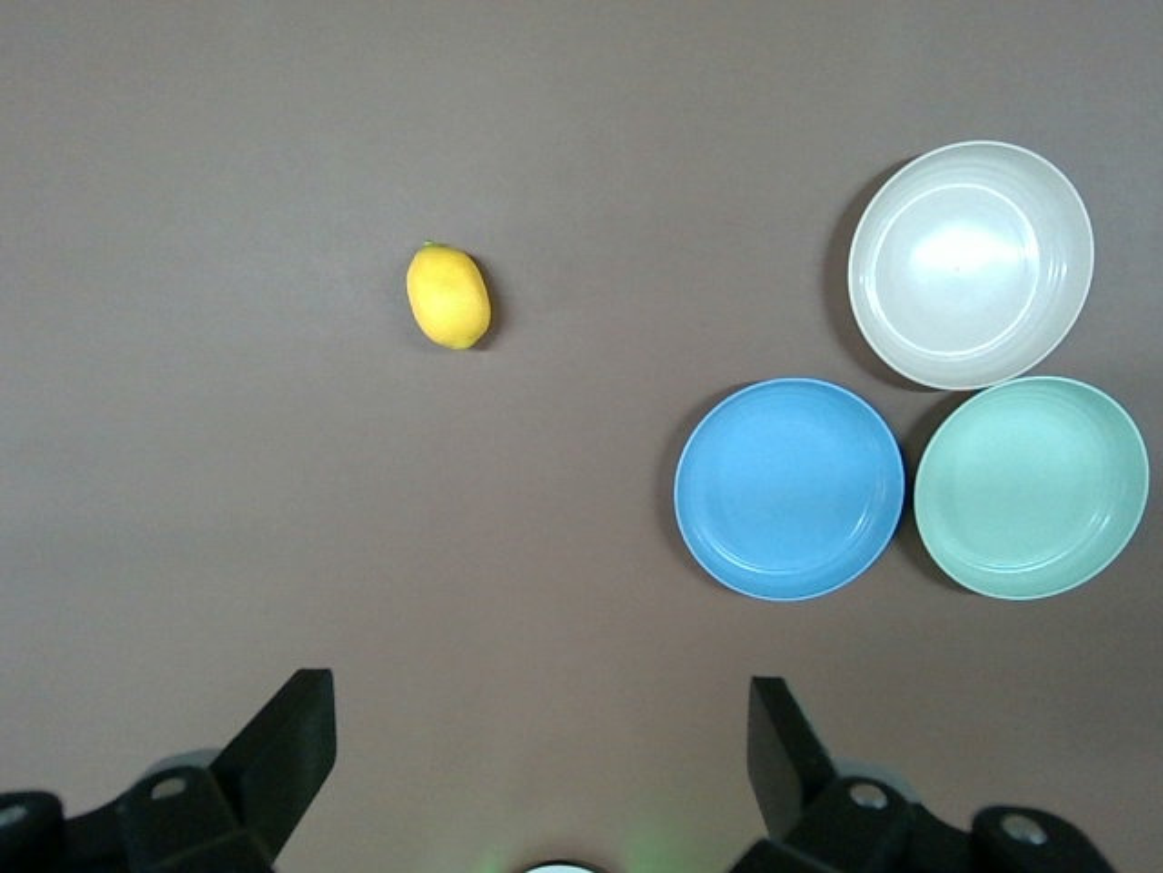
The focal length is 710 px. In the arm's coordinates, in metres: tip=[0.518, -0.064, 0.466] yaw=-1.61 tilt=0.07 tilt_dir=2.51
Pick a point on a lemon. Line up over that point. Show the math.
Lemon: at (446, 286)
Going straight down, the gripper lands at: (595, 438)
Gap right in the picture ≈ -0.112 m
Gap up in the picture ≈ 0.131 m
Picture right, in the arm's axes = (cos(yaw), sin(yaw)) = (cos(-1.61), sin(-1.61)) = (-0.039, -0.999)
Picture up, in the arm's axes = (-sin(yaw), cos(yaw)) = (0.999, -0.039)
Move = gap right * picture right + gap up * picture up = -0.112 * (-0.039, -0.999) + 0.131 * (0.999, -0.039) = (0.135, 0.107) m
Goal = tip + move = (0.518, -0.064) + (0.135, 0.107) = (0.653, 0.043) m
Length of the move = sqrt(0.135^2 + 0.107^2) = 0.172 m
Already lined up (within 0.02 m)? 0.172 >= 0.02, so no
